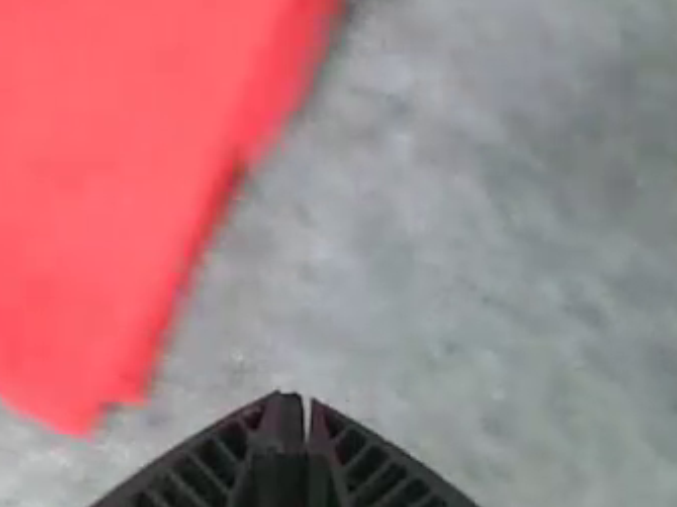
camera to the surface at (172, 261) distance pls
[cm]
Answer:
~21.1 centimetres
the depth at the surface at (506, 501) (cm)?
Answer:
~23.2 centimetres
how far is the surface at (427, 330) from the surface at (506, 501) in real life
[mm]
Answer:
~50 millimetres
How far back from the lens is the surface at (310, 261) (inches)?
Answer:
~8.8 inches
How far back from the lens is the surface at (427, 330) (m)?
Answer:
~0.227 metres
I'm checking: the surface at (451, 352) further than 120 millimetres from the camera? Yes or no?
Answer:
Yes
